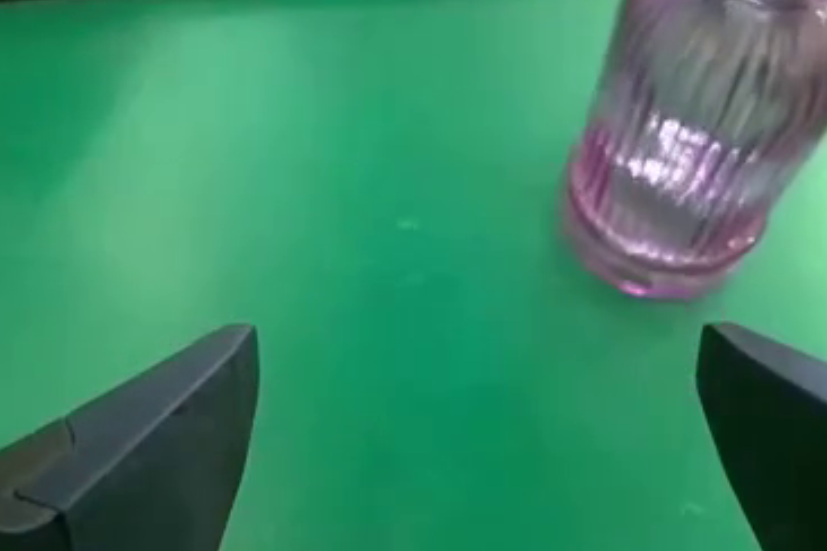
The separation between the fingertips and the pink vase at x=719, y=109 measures 10 centimetres.
